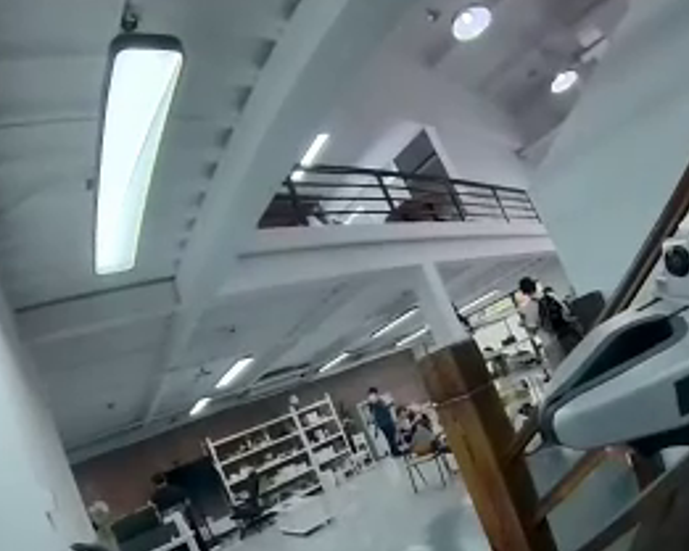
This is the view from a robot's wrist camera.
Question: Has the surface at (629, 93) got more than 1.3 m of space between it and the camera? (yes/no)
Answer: Yes.

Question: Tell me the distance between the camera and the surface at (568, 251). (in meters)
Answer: Around 2.19 m.

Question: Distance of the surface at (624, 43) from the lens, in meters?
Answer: Around 1.80 m.

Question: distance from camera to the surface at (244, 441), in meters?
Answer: Around 5.60 m.

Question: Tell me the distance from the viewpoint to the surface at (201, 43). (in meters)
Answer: Around 1.38 m.

